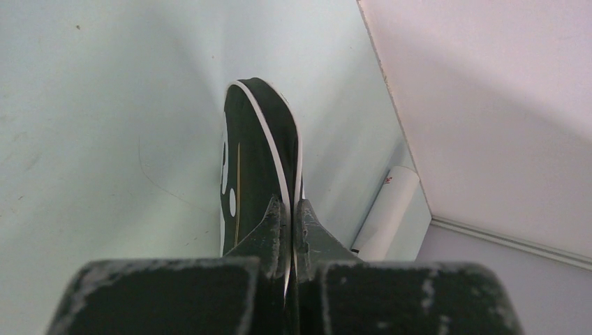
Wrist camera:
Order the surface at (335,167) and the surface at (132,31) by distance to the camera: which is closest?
The surface at (132,31).
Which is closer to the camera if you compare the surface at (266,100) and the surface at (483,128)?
The surface at (266,100).
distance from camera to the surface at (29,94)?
0.209 meters.
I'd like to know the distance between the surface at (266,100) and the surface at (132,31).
0.170 meters.
